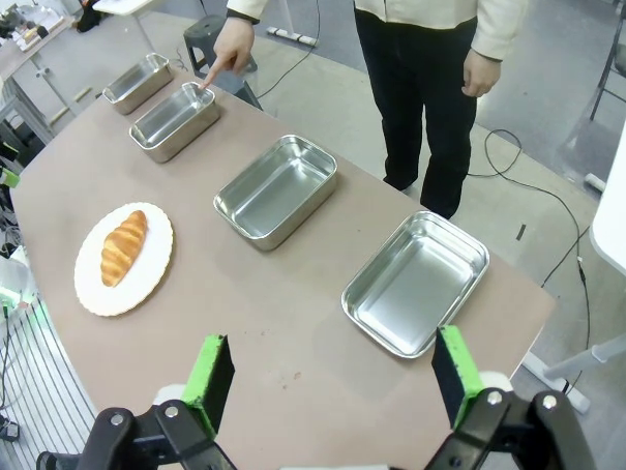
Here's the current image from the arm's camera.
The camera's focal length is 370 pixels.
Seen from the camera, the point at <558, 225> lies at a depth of 141.8 cm.
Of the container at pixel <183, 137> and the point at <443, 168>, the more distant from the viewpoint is the point at <443, 168>.
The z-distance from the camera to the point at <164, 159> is 71.4 cm.
